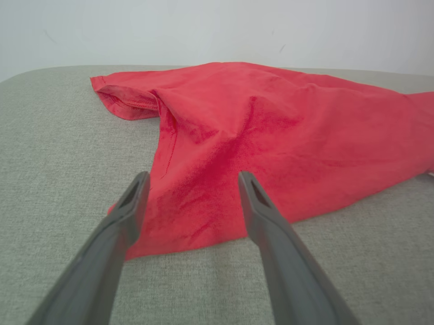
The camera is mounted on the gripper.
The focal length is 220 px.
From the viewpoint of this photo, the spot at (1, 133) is 21.2 cm away.
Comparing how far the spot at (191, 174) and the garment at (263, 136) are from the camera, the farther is the garment at (263, 136).
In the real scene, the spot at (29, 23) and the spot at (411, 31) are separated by 98.7 cm, point to point.
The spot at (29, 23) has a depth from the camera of 48.2 cm.
